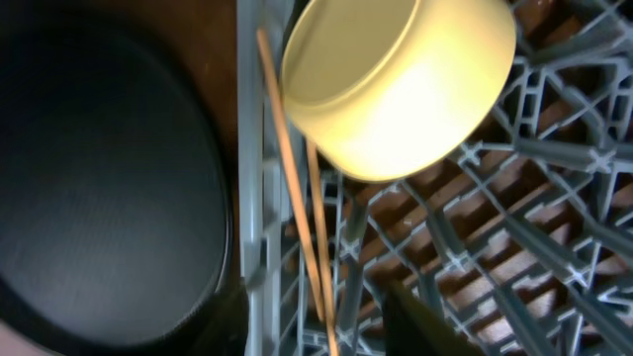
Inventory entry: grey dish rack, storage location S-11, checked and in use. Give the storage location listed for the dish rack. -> S-11
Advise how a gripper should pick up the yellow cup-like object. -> Grip it gently by its sides or rim and lift it slowly clear of the rack.
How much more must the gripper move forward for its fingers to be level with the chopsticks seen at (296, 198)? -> Estimated 11.1 cm.
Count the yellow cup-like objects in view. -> There is one yellow cup-like object.
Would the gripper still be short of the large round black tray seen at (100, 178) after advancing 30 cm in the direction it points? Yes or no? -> no
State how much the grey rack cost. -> I can't tell its price from the photo.
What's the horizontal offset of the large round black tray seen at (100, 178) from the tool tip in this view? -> Maybe 21.2 cm to the left.
